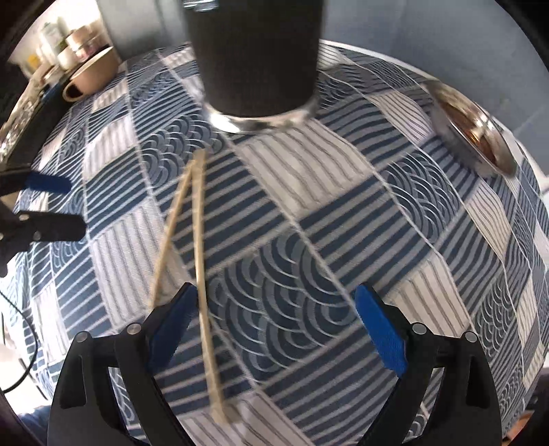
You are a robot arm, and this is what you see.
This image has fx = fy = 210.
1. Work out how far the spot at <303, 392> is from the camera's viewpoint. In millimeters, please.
Approximately 98 millimeters.
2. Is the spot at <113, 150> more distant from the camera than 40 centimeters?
No.
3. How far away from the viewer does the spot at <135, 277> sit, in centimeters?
Approximately 12.4 centimeters.
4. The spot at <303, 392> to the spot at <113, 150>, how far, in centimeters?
Approximately 27.5 centimeters.
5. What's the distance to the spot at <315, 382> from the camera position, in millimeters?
Approximately 101 millimeters.
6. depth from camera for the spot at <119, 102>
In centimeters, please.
Approximately 20.5 centimeters.
